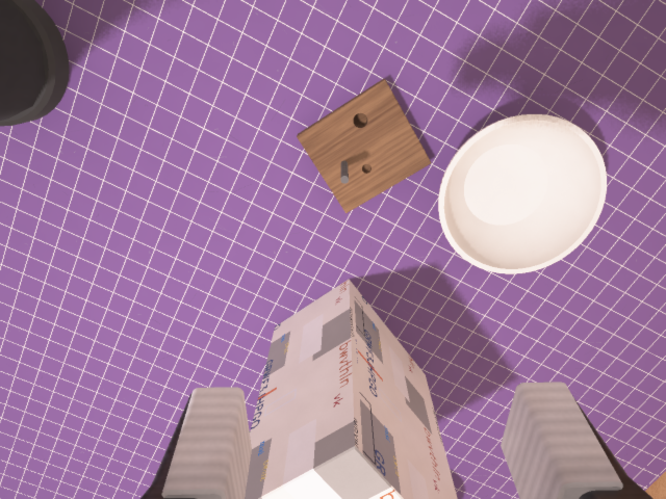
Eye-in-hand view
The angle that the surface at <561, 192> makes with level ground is 48°.
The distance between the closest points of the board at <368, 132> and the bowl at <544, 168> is 0.014 m.
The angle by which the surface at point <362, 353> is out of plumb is 0°.
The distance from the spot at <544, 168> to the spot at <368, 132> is 0.131 m.
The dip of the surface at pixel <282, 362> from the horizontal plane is 90°.
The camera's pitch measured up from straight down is 23°.
